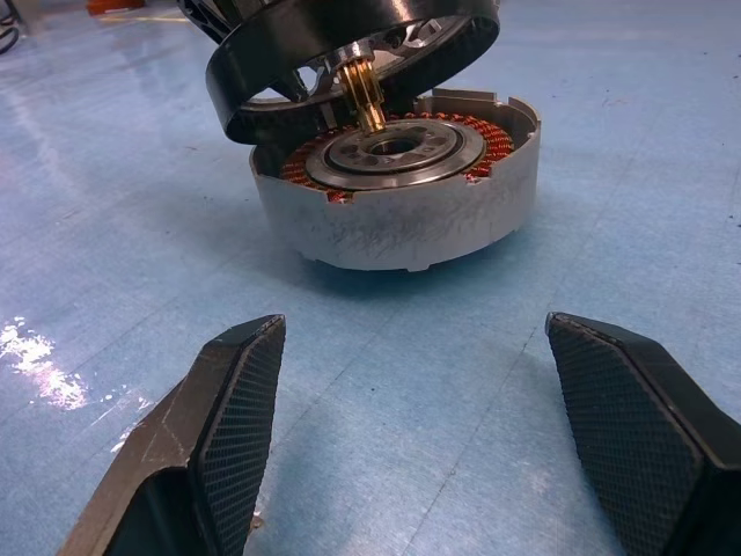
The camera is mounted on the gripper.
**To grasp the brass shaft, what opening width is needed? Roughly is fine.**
My estimate is 10mm.

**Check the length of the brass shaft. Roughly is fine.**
That's around 24mm.

